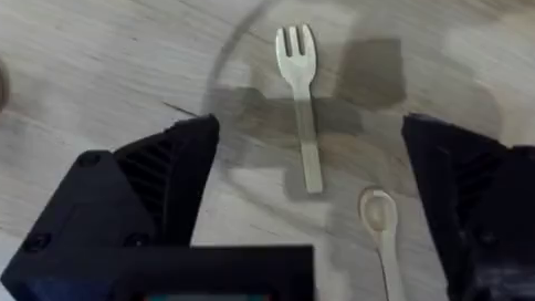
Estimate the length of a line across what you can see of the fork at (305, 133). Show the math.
Actual size ≈ 11.3 cm
Edges: (292, 27), (313, 193)
Size in pixels = √((313 - 292)² + (193 - 27)²) = 167 px
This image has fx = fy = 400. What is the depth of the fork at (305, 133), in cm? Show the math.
Distance from the camera = focal length · actual size / size in pixels = 400 · 11.3 / 167 = 27.1 cm
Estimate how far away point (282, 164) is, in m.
0.278
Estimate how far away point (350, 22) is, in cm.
26.1
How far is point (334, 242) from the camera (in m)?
0.286
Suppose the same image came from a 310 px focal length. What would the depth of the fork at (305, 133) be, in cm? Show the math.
Distance from the camera = focal length · actual size / size in pixels = 310 · 11.3 / 167 = 21.0 cm
